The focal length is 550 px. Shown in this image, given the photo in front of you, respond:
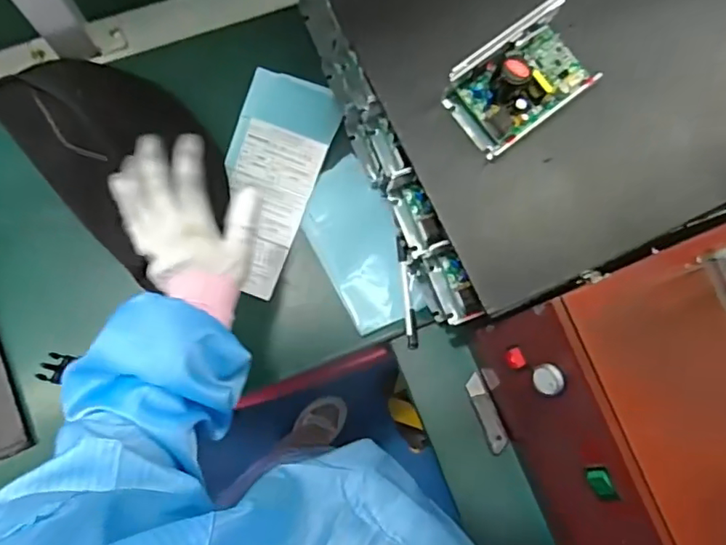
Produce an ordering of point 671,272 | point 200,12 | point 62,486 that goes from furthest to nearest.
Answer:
1. point 200,12
2. point 671,272
3. point 62,486

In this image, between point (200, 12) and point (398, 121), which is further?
point (200, 12)

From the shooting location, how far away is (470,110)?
19.13 inches

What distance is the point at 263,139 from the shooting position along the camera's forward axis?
1.989 feet

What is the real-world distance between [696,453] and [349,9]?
477 millimetres

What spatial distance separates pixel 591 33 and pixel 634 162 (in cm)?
12.7

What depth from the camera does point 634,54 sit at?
0.516 meters

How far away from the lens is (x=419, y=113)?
49.6cm

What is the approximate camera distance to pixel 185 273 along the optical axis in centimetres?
45.2

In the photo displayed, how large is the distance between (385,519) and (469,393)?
0.789 feet

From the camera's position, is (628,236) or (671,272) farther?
(628,236)

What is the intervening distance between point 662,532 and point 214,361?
1.245 feet

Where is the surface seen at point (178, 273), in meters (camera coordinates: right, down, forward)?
(-0.150, 0.002, 0.454)

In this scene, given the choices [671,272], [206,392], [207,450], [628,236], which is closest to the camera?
[206,392]

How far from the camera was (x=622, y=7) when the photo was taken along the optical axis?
53.3 centimetres

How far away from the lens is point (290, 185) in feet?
1.983

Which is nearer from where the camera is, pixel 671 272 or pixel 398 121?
pixel 671 272

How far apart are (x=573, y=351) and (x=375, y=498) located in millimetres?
201

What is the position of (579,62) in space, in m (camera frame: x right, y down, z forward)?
(0.196, -0.189, 0.507)

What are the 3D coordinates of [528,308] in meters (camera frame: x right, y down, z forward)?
(0.144, 0.031, 0.473)

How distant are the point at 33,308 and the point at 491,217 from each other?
1.564ft

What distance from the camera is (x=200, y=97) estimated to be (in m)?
0.610

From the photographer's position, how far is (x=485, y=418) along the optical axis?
0.568 metres
